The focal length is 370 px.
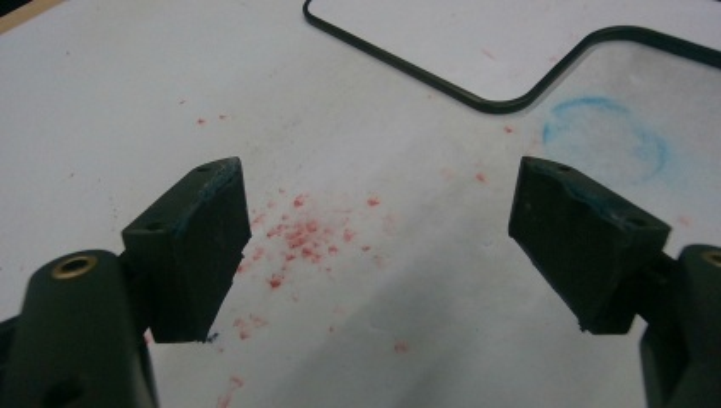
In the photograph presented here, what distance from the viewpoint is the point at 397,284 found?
135 millimetres

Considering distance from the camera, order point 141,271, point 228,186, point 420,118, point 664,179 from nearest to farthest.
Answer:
1. point 141,271
2. point 228,186
3. point 664,179
4. point 420,118

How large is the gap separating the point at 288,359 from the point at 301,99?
0.129 m

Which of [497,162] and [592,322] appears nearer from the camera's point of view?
[592,322]

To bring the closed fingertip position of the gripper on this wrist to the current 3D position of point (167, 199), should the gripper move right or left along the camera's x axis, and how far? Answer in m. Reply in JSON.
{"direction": "left", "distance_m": 0.048}

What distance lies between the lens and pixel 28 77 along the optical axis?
251mm

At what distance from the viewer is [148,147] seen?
19.5cm

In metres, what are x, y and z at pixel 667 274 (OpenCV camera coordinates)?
(0.058, 0.013, 0.069)

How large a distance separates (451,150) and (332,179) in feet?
0.177

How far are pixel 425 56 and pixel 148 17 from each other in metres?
0.214

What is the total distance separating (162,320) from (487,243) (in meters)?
0.108

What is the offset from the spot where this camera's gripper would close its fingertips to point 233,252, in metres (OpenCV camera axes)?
(-0.038, 0.017, -0.011)

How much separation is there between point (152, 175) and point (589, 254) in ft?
0.615

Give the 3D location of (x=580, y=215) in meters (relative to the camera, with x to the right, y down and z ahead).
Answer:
(0.048, 0.002, 0.080)

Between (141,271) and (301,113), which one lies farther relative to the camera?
(301,113)

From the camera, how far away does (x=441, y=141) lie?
0.166m

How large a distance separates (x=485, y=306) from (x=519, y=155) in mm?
67

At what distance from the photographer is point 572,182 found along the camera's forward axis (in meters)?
0.085

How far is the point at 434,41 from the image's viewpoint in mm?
198

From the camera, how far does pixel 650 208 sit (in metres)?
0.135

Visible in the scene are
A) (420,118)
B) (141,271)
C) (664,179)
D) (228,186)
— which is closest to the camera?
(141,271)

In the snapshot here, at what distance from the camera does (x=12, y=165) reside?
0.205m

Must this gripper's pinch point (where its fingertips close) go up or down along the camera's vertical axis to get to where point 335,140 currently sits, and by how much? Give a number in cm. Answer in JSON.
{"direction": "up", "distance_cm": 2.6}

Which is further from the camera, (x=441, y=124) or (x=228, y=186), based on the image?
(x=441, y=124)

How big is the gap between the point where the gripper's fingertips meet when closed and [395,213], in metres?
0.045

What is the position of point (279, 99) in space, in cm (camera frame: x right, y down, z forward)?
(-4.4, -5.6, 19.8)

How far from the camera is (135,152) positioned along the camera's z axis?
0.195 metres
